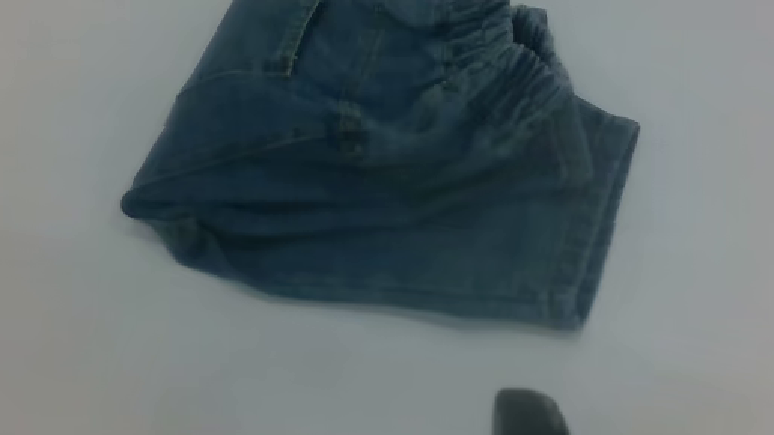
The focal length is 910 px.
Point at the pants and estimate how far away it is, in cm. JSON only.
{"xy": [386, 167], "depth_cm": 51.6}
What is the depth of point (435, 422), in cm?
47.9
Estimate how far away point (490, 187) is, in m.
0.546
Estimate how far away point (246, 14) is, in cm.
60.9
